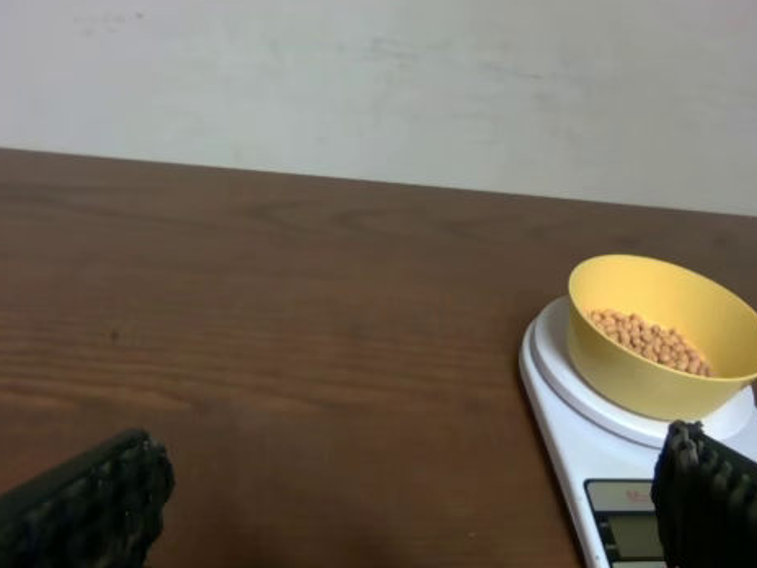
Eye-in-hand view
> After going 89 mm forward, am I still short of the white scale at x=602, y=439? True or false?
True
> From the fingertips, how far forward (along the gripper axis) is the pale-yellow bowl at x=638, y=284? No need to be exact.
255 mm
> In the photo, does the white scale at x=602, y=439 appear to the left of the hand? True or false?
False
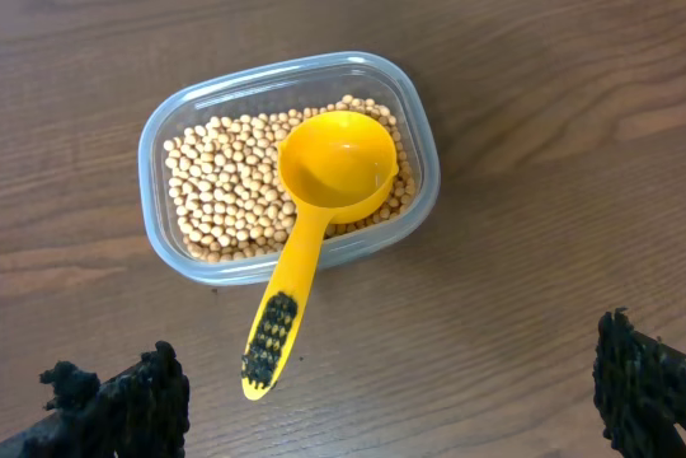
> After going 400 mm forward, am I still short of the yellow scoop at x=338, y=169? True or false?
False
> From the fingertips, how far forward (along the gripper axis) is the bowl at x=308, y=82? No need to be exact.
188 mm
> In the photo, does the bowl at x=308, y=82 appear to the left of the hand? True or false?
True
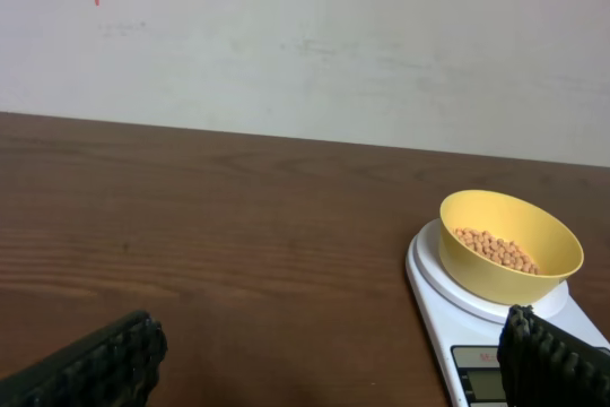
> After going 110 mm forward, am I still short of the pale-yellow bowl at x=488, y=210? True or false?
True
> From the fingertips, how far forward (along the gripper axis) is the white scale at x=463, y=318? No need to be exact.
156 mm
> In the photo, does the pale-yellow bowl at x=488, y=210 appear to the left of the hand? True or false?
False
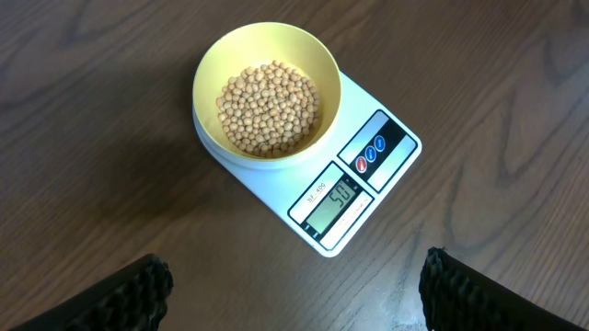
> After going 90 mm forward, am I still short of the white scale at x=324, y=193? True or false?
True
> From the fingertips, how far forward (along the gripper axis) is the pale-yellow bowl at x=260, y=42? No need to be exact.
219 mm
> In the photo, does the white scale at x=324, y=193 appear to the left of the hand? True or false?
False
